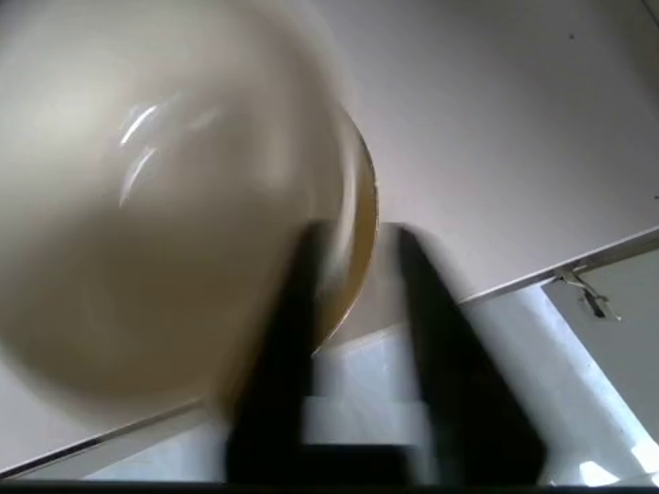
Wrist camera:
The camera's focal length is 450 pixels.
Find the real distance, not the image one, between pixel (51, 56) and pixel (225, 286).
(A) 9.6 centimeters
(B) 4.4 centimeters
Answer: A
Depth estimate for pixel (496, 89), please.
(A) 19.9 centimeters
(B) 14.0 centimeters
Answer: A
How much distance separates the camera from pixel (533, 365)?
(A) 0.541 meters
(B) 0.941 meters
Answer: A
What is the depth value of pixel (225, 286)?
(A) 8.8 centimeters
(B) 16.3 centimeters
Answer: B
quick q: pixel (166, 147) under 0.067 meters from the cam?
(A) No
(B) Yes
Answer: A
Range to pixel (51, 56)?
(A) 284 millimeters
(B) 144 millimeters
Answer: B
